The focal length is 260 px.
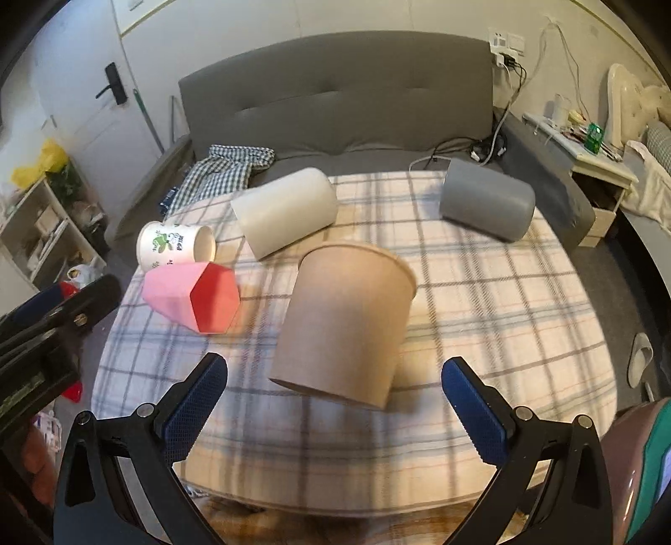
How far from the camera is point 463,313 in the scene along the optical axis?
207 mm

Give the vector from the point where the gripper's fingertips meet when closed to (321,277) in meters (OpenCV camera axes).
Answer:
(-0.009, -0.038, 0.013)

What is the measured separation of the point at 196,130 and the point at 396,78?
76.9 centimetres

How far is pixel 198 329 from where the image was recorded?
191mm

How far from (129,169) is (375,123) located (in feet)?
4.48

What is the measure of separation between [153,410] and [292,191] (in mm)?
225

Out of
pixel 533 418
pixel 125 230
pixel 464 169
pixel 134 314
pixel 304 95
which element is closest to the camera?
pixel 533 418

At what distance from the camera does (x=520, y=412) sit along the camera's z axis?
0.200ft

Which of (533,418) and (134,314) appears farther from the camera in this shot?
(134,314)

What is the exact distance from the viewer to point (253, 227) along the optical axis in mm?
232

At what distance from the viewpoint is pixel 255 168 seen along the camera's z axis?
0.77m

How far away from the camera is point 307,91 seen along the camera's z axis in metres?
0.68

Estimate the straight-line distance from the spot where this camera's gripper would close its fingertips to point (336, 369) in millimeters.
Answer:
11

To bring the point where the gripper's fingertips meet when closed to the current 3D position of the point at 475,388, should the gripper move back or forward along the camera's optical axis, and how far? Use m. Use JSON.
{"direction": "back", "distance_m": 0.052}

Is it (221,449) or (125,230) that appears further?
(125,230)

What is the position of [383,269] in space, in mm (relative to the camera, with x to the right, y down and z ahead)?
(27, -7, 143)

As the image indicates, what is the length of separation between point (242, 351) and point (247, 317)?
1.35 inches

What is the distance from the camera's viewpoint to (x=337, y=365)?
0.398 feet

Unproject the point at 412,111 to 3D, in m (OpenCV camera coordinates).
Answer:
(0.252, -0.563, 0.695)

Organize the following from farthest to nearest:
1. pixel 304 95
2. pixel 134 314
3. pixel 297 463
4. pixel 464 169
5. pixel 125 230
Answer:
pixel 304 95 > pixel 125 230 > pixel 134 314 > pixel 464 169 > pixel 297 463

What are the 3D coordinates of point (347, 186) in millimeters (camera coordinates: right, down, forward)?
(17, -132, 343)

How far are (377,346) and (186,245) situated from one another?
22.2 centimetres

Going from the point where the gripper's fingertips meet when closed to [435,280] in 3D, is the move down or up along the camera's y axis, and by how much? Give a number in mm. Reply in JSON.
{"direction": "up", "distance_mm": 38}

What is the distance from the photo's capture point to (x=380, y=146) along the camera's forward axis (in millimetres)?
802

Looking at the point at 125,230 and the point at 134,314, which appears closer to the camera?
the point at 134,314

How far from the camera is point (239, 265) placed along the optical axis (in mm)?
278

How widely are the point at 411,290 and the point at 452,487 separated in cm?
14.5
